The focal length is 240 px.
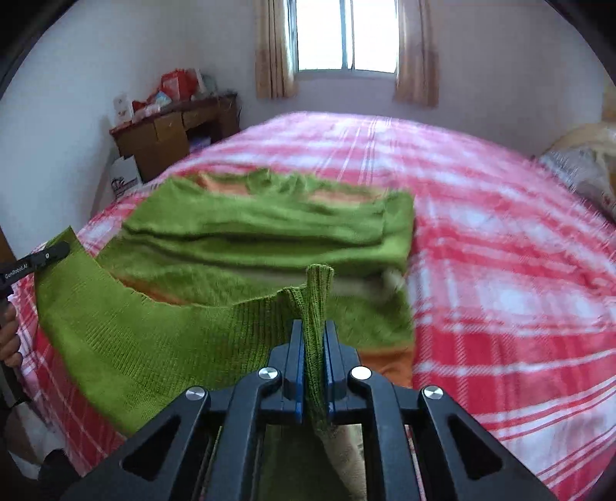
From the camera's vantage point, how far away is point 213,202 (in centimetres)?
32.2

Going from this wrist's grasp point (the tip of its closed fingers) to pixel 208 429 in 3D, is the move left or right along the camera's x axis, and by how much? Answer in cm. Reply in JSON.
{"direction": "left", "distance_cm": 3.2}

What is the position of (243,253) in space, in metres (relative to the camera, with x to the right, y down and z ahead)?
(-0.066, -0.011, 0.232)

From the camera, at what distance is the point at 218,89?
5.839 feet

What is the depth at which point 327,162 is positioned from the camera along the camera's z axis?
1.565 ft

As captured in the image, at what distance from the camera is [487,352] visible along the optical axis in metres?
0.139

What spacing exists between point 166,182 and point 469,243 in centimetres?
47.9

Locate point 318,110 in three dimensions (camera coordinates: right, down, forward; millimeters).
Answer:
(77, -1386, 1803)

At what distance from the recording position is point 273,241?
0.239 meters

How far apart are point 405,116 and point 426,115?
0.612ft

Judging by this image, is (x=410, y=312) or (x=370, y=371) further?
(x=410, y=312)

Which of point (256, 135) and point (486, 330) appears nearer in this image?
point (486, 330)

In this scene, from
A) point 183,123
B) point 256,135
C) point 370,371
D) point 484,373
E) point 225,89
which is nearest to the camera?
point 370,371

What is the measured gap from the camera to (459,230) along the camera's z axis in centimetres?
26.8

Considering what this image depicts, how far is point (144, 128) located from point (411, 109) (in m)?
2.071

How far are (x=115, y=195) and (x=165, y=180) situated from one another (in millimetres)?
1691

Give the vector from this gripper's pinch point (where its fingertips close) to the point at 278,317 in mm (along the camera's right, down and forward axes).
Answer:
(-19, -7, 1)

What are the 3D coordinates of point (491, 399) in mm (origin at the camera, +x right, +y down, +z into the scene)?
(131, 96, 111)

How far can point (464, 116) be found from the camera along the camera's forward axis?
1373 mm

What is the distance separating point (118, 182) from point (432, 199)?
6.690ft

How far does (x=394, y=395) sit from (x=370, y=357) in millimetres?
85

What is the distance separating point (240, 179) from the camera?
1.309 feet

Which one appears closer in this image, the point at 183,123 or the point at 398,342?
the point at 398,342

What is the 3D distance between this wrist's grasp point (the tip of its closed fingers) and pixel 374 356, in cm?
5.0

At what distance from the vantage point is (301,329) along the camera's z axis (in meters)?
0.103

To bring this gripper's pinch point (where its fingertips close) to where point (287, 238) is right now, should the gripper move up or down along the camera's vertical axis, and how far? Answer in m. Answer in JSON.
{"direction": "up", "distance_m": 0.063}

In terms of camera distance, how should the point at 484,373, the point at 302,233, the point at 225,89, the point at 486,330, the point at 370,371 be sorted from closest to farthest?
the point at 370,371 → the point at 484,373 → the point at 486,330 → the point at 302,233 → the point at 225,89
